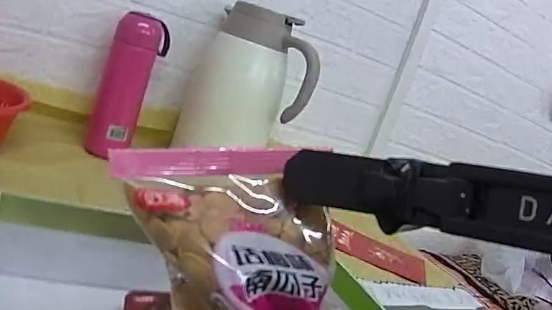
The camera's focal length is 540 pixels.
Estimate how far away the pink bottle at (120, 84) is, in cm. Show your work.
True size ~ 6.4 cm
Edges: (100, 78), (145, 93)
Size in the image = sqrt((145 - 100)**2 + (93 - 78)**2) = 47 px
Depth = focal length * true size / size in the image = 540 * 6.4 / 47 = 73.5 cm
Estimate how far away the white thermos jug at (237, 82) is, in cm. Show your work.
True size ~ 16.3 cm
Edges: (193, 69), (307, 104)
Size in the image = sqrt((307 - 193)**2 + (104 - 69)**2) = 119 px
Depth = focal length * true size / size in the image = 540 * 16.3 / 119 = 74.0 cm
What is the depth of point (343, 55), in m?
0.87
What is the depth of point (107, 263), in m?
0.40
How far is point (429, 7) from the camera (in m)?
0.88
